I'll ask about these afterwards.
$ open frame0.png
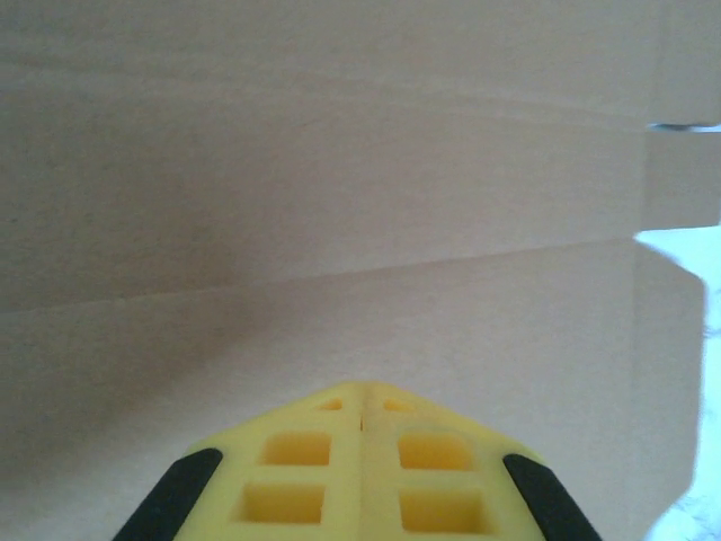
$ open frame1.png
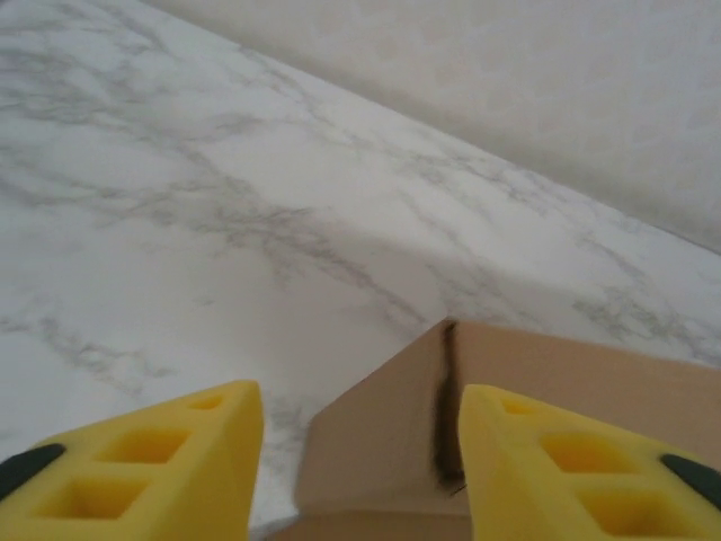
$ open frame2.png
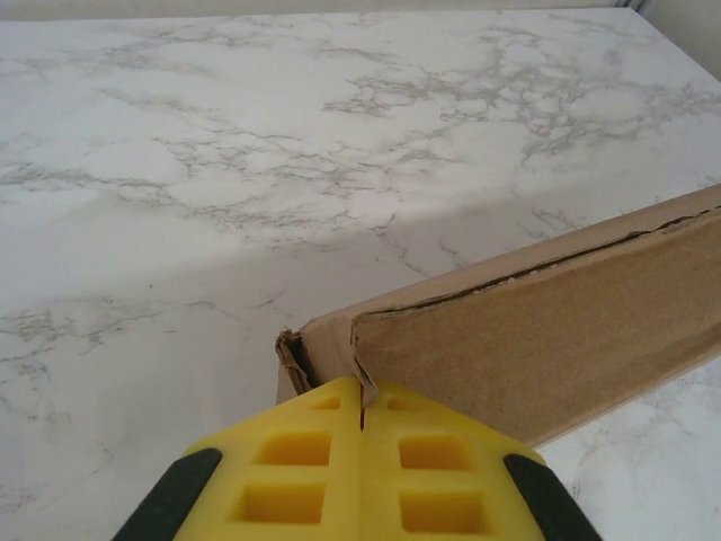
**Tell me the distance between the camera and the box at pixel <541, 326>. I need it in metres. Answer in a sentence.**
The box at pixel <541, 326> is at a depth of 0.122 m.

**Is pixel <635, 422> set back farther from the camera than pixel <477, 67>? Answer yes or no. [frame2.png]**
No.

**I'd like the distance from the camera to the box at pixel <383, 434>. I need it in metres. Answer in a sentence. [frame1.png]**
The camera sees the box at pixel <383, 434> at a depth of 0.165 m.

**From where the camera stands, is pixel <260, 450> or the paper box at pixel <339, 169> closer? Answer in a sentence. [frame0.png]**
Between the paper box at pixel <339, 169> and pixel <260, 450>, the nearer to the camera turns out to be pixel <260, 450>.

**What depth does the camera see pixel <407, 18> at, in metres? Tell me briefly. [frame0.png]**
The camera is separated from pixel <407, 18> by 0.125 m.

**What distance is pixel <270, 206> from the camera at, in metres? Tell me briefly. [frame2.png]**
Measured from the camera, pixel <270, 206> is 0.342 m away.

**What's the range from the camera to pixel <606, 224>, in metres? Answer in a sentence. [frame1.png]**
Relative to the camera, pixel <606, 224> sits at a depth of 0.503 m.

